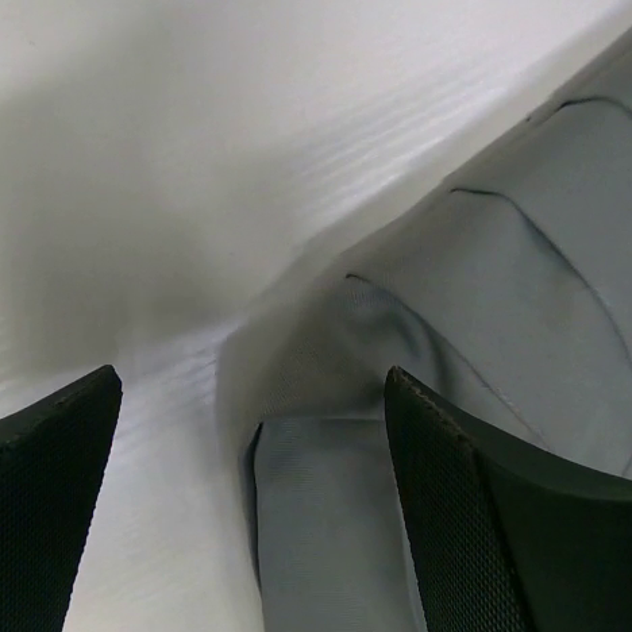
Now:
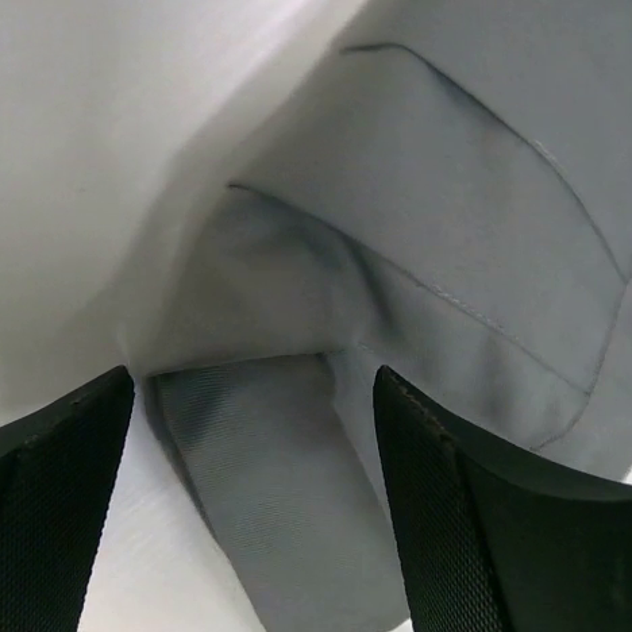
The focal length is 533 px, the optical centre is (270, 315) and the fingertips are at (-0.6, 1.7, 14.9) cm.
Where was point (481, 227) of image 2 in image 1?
[542, 348]
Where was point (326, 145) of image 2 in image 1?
[427, 259]
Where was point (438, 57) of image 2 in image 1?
[531, 210]
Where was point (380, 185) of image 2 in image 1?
[463, 298]
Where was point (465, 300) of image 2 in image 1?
[518, 405]
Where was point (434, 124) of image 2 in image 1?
[514, 259]
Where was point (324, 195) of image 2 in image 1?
[419, 293]
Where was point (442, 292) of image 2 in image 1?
[501, 394]
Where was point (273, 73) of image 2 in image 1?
[395, 196]
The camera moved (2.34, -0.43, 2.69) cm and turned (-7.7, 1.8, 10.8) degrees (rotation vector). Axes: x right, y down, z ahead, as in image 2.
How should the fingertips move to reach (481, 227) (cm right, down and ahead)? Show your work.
In image 1: (542, 348)
Lens distortion: small
Corrected for the turn = (542, 348) rotated by (7.7, -1.8, -10.8) degrees = (518, 227)
Parallax in x = 518 - 481 = 37 px
Pixels from centre = 518 - 270 = 248 px
Depth = (focal length · move right - pixels from centre · move ahead) / parallax = (533 · 2.34 - 248 · 2.69) / 37 = (1247.22 - 667.12) / 37 = 580.1 / 37 = 15.7 cm
Right of the camera = (x - centre x) · depth / focal length = (481 - 270) · 15.7 / 533 = 6.2 cm
Down from the camera = (y - centre y) · depth / focal length = (227 - 315) · 15.7 / 533 = -2.6 cm
From the fingertips = (right, down, depth) - fingertips = (6.2, -2.6, 15.7) - (-0.6, 1.7, 14.9) = (6.8, -4.3, 0.8) cm
Between the fingers? no
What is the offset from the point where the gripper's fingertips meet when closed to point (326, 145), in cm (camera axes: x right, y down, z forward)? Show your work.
In image 1: (427, 259)
Lens distortion: small
Corrected for the turn = (427, 259) rotated by (7.7, -1.8, -10.8) degrees = (393, 159)
Parallax in x = 393 - 326 = 67 px
Pixels from centre = 393 - 270 = 123 px
Depth = (focal length · move right - pixels from centre · move ahead) / parallax = (533 · 2.34 - 123 · 2.69) / 67 = (1247.22 - 330.87) / 67 = 916.35 / 67 = 13.7 cm
Right of the camera = (x - centre x) · depth / focal length = (326 - 270) · 13.7 / 533 = 1.4 cm
Down from the camera = (y - centre y) · depth / focal length = (145 - 315) · 13.7 / 533 = -4.4 cm
From the fingertips = (right, down, depth) - fingertips = (1.4, -4.4, 13.7) - (-0.6, 1.7, 14.9) = (2.0, -6.1, -1.2) cm
Between the fingers? no
